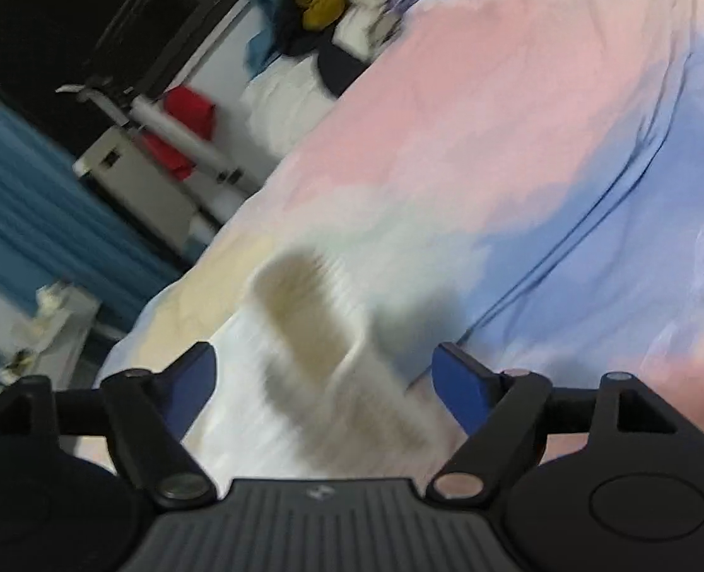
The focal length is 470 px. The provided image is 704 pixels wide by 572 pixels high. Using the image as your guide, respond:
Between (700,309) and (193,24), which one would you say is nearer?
(700,309)

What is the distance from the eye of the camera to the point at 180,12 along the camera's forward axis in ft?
5.041

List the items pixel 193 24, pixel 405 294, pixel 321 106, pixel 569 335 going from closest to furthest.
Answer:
pixel 569 335 < pixel 405 294 < pixel 321 106 < pixel 193 24

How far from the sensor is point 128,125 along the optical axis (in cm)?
133.4

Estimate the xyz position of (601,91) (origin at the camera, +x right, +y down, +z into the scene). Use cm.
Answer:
(19.1, -14.2, 29.8)

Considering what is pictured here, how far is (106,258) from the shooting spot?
1.896 meters

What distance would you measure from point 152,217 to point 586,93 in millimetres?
1053

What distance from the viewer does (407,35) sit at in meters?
0.519

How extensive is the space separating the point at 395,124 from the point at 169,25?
5.173ft

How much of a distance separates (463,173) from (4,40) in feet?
6.929

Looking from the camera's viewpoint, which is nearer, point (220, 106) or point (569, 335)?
point (569, 335)

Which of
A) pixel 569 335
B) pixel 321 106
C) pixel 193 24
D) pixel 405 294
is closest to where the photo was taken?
pixel 569 335

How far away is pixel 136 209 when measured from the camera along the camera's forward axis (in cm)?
106.5

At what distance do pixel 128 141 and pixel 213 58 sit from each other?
1.680 feet

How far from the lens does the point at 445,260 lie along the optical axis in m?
0.346

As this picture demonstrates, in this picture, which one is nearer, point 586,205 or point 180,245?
point 586,205

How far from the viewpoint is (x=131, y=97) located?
129.2 cm

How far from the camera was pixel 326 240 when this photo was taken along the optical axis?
0.475 metres

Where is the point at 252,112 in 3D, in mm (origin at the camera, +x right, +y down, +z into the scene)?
(-296, -516, 1318)

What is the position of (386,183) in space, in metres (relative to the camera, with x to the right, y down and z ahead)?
(0.034, -0.098, 0.447)

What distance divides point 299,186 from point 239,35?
1242 mm

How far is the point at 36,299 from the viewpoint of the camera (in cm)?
194.7

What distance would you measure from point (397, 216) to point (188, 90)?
57.51 inches
